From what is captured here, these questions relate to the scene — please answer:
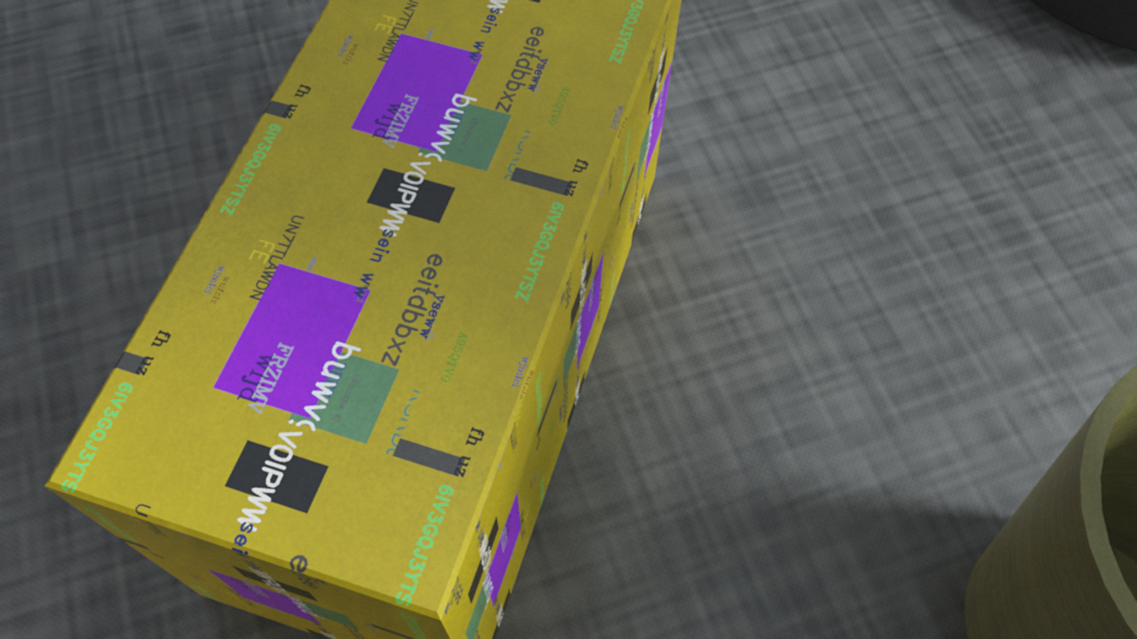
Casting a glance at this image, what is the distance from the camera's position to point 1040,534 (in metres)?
0.167

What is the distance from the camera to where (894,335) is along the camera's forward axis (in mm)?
246

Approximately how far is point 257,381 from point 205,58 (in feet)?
0.531

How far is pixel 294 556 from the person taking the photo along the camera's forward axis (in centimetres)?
14.3

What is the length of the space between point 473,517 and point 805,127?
6.74 inches

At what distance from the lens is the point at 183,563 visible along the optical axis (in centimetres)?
17.6

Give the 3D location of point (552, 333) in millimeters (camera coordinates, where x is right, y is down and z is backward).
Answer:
(-3, 2, -165)

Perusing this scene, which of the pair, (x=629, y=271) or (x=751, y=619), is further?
(x=629, y=271)

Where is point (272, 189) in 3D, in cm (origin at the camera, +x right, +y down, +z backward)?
(-5.1, -2.2, -17.2)

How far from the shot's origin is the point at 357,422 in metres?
0.153

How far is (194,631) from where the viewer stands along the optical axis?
21.1 cm

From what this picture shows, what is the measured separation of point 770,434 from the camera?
233 mm

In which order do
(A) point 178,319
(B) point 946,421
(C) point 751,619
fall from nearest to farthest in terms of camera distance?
(A) point 178,319 < (C) point 751,619 < (B) point 946,421

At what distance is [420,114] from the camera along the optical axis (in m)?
0.180

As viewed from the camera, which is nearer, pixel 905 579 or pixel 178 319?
pixel 178 319

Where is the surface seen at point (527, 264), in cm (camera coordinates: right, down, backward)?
(-0.7, -0.9, -16.6)

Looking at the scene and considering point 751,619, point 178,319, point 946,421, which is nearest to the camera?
point 178,319

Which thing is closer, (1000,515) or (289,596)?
(289,596)

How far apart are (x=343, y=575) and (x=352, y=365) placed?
3.3cm

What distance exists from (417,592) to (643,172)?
125mm

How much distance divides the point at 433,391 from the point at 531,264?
0.027 m

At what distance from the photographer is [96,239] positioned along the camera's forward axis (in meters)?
0.255
